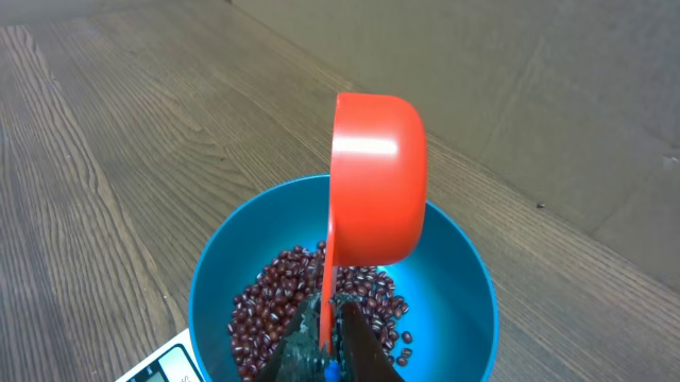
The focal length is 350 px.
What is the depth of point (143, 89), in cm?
50.6
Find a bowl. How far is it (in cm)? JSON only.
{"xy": [442, 281], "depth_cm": 23.6}
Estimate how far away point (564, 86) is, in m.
0.33
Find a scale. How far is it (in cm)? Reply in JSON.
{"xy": [168, 361], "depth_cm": 23.3}
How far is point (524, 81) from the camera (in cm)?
35.5
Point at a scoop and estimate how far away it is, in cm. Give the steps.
Location: (378, 153)
Opposite edges: (328, 221), (420, 227)
Size in pixels = sqrt((420 - 328)**2 + (227 - 221)**2) = 92 px
Physical size ~ 2.8 cm
Depth = focal length * physical size / size in pixels = 350 * 2.8 / 92 = 10.7 cm
